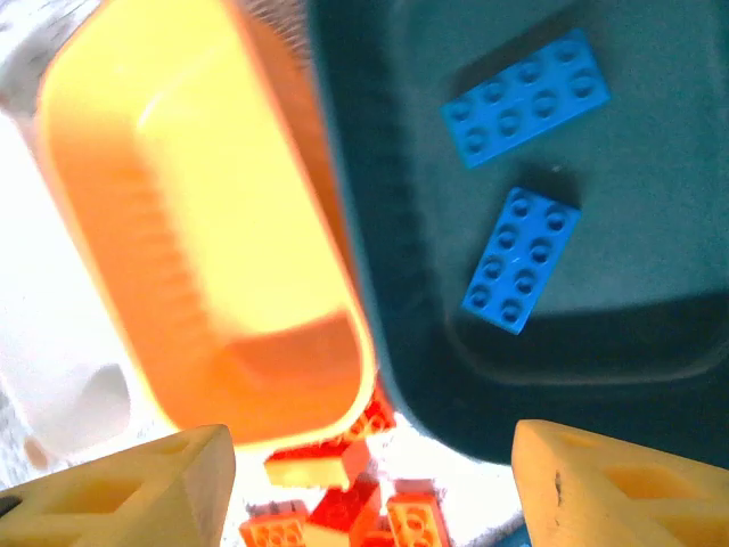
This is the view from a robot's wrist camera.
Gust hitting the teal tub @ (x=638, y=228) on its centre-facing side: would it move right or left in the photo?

right

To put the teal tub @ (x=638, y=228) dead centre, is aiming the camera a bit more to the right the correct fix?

yes

